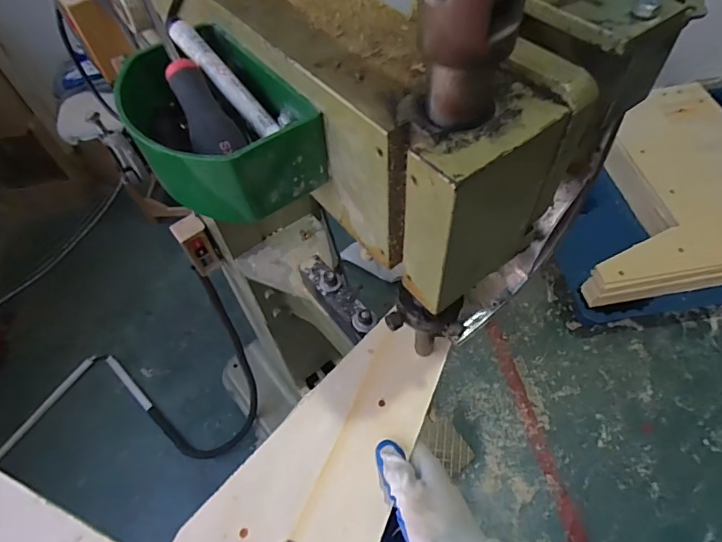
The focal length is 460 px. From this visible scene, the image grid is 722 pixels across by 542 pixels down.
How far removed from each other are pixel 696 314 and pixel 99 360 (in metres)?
2.055

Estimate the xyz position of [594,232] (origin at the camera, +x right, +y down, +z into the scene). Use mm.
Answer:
(800, -133, 1570)

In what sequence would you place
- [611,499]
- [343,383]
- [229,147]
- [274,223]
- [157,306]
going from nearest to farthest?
[229,147]
[343,383]
[274,223]
[611,499]
[157,306]

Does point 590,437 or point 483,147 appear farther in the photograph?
point 590,437

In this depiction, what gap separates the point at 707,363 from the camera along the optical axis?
1.474 metres

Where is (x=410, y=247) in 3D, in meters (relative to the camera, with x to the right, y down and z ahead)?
(0.029, -0.014, 0.274)

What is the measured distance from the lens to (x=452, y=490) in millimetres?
387

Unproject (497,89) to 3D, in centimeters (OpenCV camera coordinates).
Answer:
(7.1, -9.5, 23.9)

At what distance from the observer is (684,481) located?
4.254 ft

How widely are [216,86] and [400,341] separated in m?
0.296

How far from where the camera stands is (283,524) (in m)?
0.392

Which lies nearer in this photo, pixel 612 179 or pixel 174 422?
pixel 174 422

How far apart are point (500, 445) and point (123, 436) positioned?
1177 millimetres

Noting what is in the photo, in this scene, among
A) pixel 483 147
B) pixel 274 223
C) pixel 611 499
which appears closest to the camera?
pixel 483 147

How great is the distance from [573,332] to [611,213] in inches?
17.88

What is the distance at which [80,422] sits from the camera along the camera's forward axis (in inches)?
58.02

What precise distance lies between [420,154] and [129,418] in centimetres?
157.0

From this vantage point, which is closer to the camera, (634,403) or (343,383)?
(343,383)

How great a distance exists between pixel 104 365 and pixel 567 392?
1.534m

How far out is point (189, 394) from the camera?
4.790ft

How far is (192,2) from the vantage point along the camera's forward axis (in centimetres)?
33.0

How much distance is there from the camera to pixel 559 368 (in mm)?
1497

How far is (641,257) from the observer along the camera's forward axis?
138.1cm
